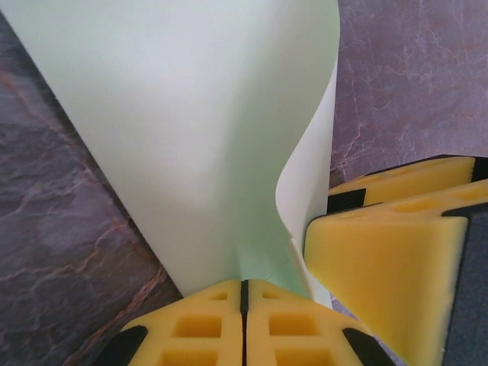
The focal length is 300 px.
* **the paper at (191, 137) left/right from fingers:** Left 15 millimetres
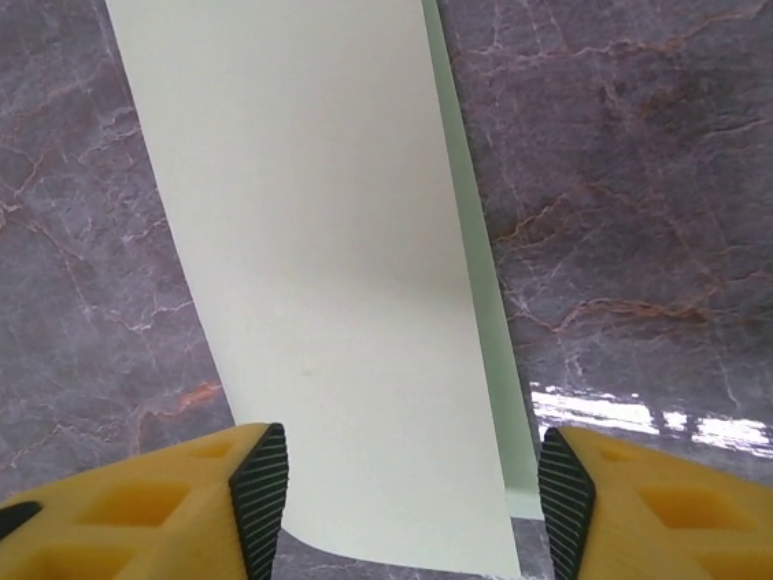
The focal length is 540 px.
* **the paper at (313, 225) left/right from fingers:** Left 27 millimetres
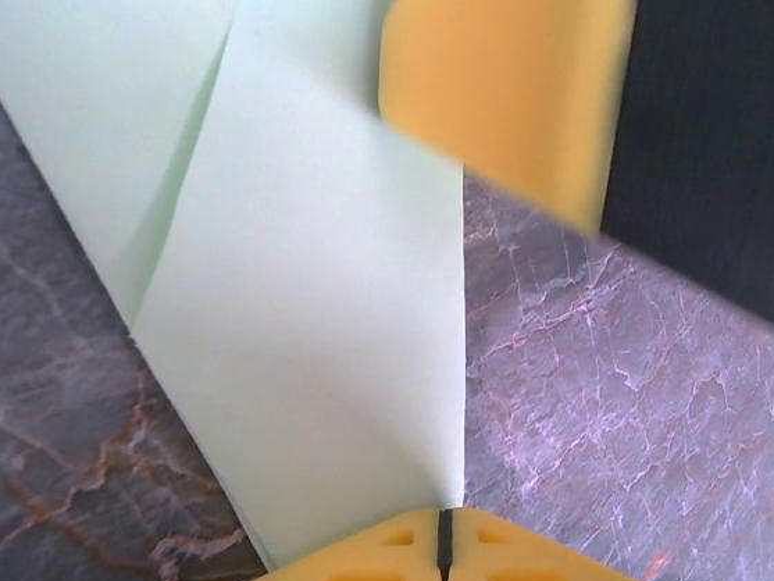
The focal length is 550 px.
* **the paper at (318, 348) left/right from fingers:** Left 17 millimetres
